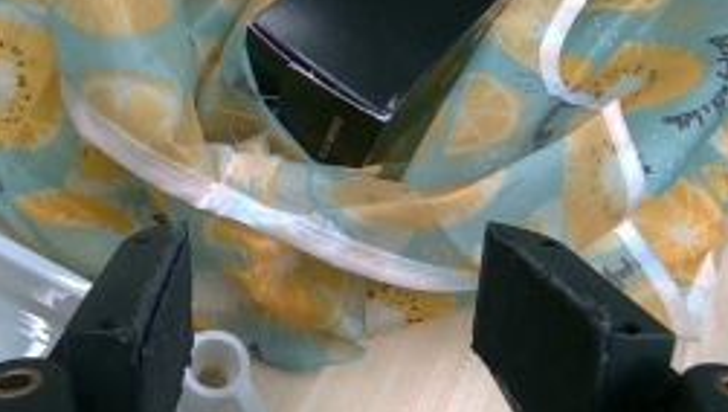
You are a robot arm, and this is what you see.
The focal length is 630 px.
range to point (517, 274) - 9.2 cm
range to point (123, 219) - 18.2 cm
range to point (218, 181) - 14.8 cm
range to point (355, 132) - 17.7 cm
range to point (288, 361) - 18.6 cm
range to point (465, 36) - 19.1 cm
sensor-to-point (453, 384) distance - 20.1 cm
